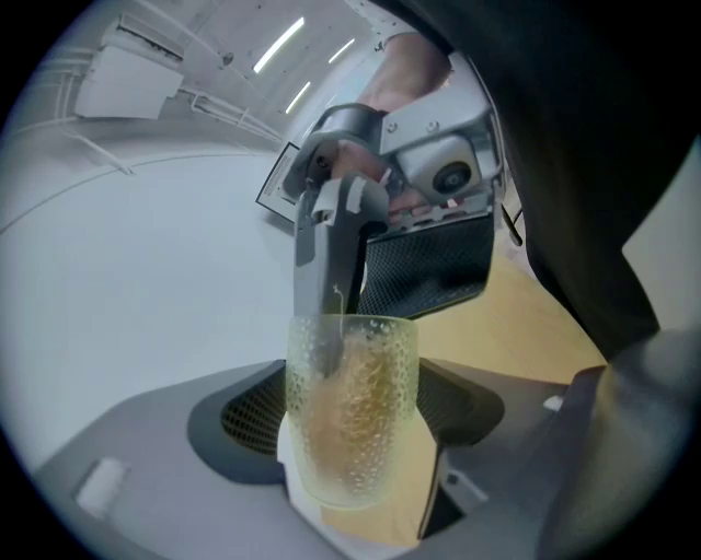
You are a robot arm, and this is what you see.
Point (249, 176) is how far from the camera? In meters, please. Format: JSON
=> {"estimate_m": 1.44}
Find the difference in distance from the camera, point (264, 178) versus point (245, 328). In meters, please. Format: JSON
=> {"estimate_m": 1.23}
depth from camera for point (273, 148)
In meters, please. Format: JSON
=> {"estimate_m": 3.85}
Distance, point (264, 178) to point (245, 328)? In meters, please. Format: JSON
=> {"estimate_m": 2.00}
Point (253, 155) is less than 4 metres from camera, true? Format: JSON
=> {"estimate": true}
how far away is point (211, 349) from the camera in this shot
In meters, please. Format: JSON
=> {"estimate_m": 0.37}
